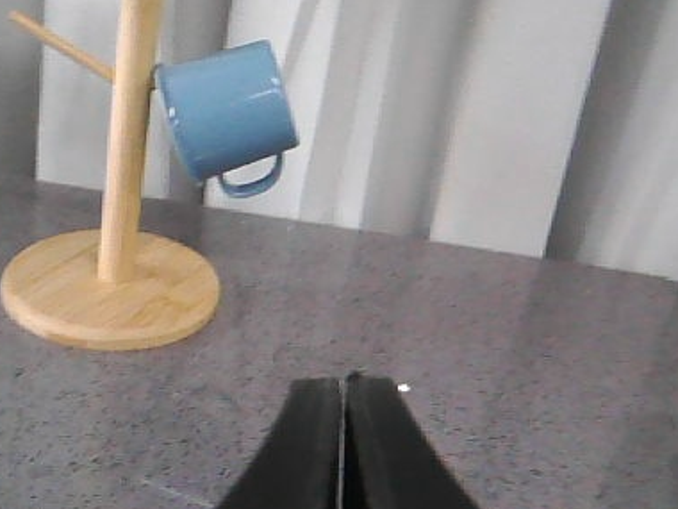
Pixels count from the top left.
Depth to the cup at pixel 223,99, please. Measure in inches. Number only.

19.2

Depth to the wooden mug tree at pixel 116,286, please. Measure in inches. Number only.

21.4

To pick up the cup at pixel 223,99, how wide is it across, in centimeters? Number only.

6.6

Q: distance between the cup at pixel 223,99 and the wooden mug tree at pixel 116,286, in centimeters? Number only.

14.3

